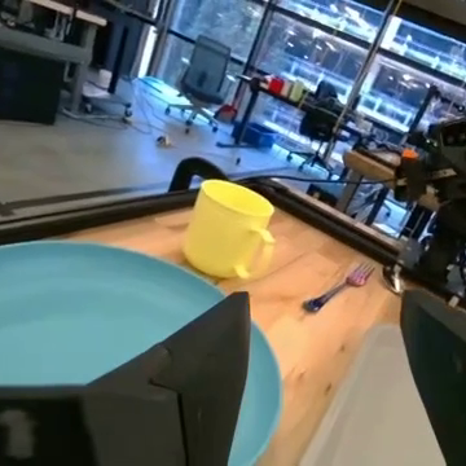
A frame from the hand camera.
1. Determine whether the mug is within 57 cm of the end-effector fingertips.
Yes
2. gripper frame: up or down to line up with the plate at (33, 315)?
Down
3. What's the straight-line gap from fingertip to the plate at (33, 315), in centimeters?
29.9 cm
